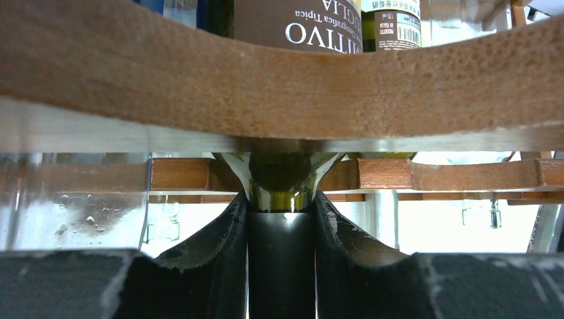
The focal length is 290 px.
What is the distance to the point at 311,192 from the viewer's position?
11.9 cm

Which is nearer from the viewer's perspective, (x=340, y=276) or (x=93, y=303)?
(x=93, y=303)

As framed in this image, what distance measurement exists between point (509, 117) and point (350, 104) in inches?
1.36

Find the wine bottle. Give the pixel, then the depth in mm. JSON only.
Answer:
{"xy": [280, 175], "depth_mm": 111}

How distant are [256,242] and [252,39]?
0.244ft

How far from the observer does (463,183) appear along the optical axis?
173 mm

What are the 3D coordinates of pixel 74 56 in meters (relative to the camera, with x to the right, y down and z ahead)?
(-0.036, -0.018, 0.048)

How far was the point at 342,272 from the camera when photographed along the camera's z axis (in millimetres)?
69

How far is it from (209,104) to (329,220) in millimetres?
62

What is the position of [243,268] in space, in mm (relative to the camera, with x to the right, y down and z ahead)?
(-16, 41, 108)

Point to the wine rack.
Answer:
(279, 87)

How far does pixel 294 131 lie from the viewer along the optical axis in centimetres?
6.8

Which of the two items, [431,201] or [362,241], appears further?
[431,201]

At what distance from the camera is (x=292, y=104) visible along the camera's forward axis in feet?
0.223

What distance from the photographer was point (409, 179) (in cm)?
17.2

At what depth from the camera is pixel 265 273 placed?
0.108m

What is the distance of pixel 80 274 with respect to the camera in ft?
0.109

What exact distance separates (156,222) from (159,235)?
1.2 cm

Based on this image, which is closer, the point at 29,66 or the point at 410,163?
the point at 29,66
